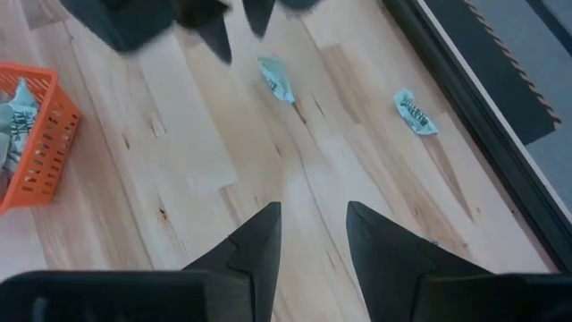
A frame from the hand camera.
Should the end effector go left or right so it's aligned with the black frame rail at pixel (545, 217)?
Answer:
Right.
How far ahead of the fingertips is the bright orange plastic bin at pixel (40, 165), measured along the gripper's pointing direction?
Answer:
115 mm.
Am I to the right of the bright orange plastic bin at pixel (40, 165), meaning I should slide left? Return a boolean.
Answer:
True
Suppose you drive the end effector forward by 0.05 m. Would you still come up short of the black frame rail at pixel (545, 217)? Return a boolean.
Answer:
True
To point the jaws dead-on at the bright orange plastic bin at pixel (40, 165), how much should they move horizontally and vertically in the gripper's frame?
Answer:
Left: 205 mm, down: 26 mm.
